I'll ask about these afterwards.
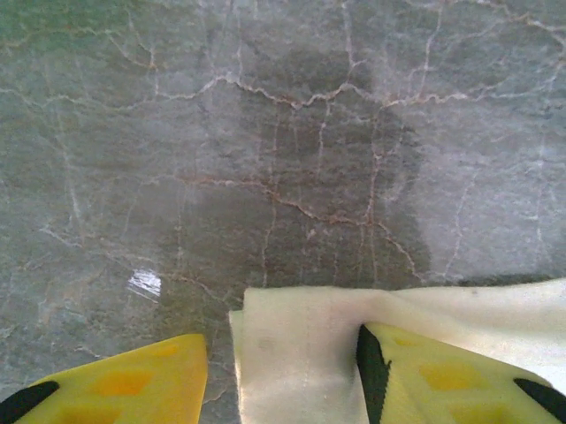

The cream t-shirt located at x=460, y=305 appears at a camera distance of 88 mm.
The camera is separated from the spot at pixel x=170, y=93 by 79 mm.
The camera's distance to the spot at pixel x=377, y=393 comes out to 79 mm.
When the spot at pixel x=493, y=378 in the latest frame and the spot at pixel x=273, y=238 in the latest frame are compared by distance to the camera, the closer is the spot at pixel x=493, y=378 in the latest frame.
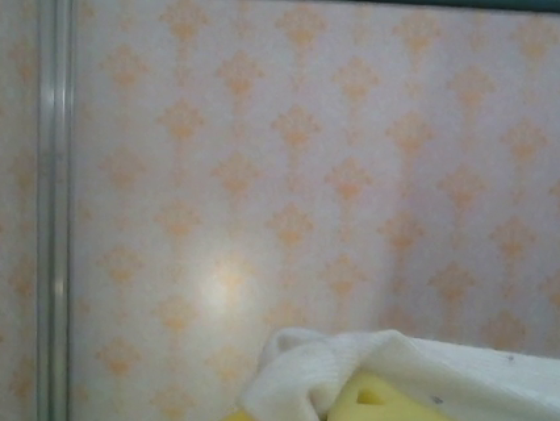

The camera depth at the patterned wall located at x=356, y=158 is 636 mm.
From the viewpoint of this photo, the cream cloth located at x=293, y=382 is 74 mm away.
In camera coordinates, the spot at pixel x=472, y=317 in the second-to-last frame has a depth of 89 mm.
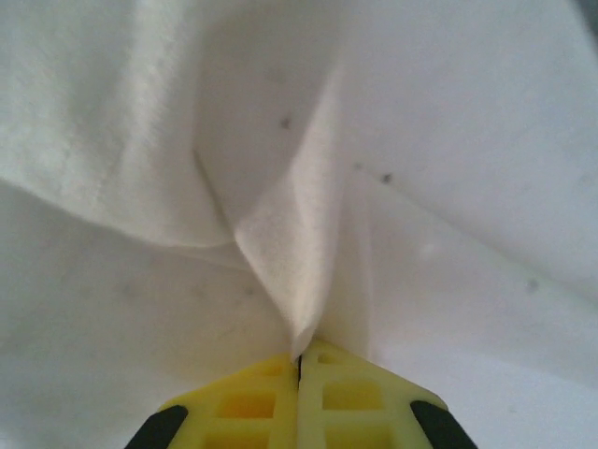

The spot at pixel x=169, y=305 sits 91 mm from the camera.
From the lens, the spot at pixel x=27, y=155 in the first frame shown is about 85 mm away.
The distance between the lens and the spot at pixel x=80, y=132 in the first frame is 82 mm.
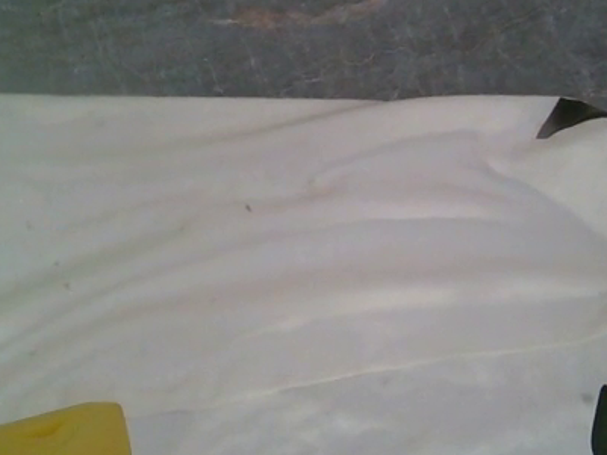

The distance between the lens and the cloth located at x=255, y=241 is 292 mm.
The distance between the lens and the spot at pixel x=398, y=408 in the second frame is 76 mm.
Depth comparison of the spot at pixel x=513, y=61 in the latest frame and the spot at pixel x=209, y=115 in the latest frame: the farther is the spot at pixel x=513, y=61 in the latest frame.
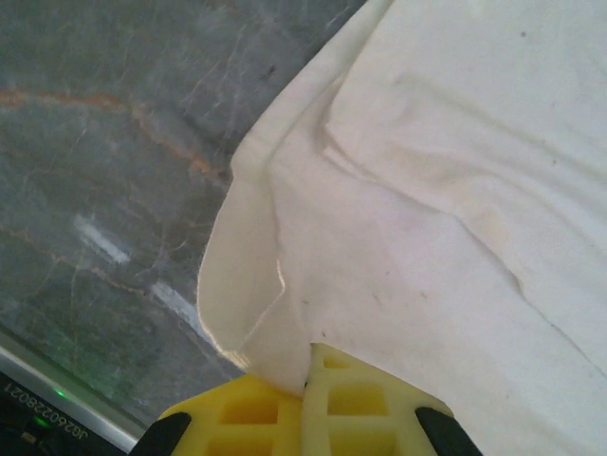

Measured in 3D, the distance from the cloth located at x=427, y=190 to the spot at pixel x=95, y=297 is 181 mm.
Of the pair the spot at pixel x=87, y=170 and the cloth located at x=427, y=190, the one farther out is the cloth located at x=427, y=190.
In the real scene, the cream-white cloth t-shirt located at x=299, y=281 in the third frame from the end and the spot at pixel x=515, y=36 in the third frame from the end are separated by 73 mm, point to point.
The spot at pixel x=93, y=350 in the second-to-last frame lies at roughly 266 mm from the camera.
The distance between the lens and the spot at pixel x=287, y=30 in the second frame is 615 mm.
